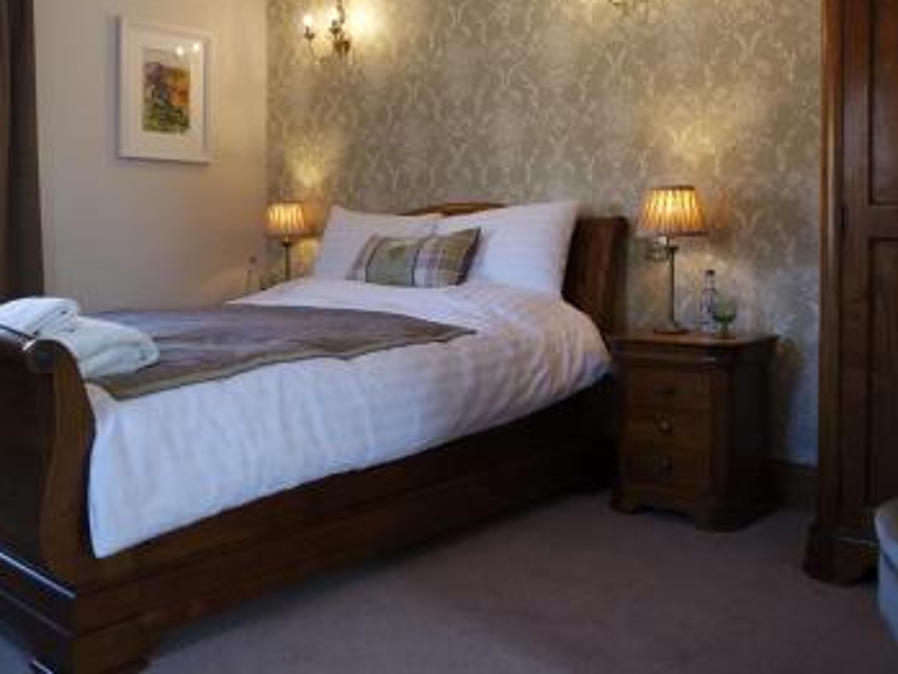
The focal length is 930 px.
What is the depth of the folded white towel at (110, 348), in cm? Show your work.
Opposite edges: (48, 337), (159, 355)
Actual span ~ 26.1 cm
Span in the image = sqrt((159 - 48)**2 + (355 - 337)**2) = 112 px
Distance = focal length * actual span / span in the image = 930 * 26.1 / 112 = 216.7 cm
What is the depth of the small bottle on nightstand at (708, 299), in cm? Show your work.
Opposite edges: (709, 268), (706, 332)
Actual span ~ 23.8 cm
Span in the image = sqrt((709 - 706)**2 + (332 - 268)**2) = 64 px
Distance = focal length * actual span / span in the image = 930 * 23.8 / 64 = 345.8 cm
